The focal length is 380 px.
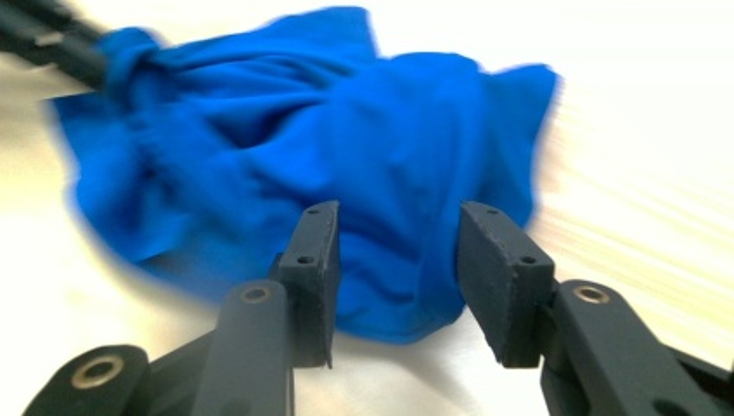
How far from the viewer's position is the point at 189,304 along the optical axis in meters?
0.15

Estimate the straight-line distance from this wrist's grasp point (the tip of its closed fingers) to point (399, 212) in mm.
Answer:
16

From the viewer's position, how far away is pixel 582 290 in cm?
6.9

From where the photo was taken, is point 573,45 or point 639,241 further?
point 573,45

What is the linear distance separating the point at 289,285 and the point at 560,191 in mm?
152

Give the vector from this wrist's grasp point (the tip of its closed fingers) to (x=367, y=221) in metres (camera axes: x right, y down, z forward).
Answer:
(-0.008, -0.002, 0.020)

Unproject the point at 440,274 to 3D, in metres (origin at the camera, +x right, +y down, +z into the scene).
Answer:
(0.020, 0.019, 0.104)

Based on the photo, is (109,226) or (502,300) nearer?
(502,300)

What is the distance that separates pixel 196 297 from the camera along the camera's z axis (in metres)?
0.15

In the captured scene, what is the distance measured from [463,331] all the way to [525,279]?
3.14 inches

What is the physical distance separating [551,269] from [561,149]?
0.15 metres

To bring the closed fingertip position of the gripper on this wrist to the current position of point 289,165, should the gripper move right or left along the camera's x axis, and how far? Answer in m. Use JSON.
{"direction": "left", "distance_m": 0.041}

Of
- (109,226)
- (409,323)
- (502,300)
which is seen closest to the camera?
(502,300)

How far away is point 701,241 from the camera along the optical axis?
15.9cm

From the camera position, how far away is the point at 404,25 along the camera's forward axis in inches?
10.64

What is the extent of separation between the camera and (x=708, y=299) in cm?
14.5

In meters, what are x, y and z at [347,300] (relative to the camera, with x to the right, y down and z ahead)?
(-0.006, 0.031, 0.127)

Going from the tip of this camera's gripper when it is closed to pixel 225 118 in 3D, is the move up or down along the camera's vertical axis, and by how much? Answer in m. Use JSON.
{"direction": "up", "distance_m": 0.049}

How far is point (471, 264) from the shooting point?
8.8 cm

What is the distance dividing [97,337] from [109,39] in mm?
161

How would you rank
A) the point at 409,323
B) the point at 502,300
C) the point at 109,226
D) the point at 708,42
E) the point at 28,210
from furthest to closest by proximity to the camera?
the point at 708,42 > the point at 28,210 > the point at 109,226 > the point at 409,323 > the point at 502,300

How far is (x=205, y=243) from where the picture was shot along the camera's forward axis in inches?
6.07

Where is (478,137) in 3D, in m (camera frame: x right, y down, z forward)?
(0.037, -0.023, 0.123)

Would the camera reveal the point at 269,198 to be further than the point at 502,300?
Yes

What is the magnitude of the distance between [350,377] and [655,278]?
127 millimetres

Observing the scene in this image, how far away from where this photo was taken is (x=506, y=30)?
262mm

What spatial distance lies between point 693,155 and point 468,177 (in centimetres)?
15.3
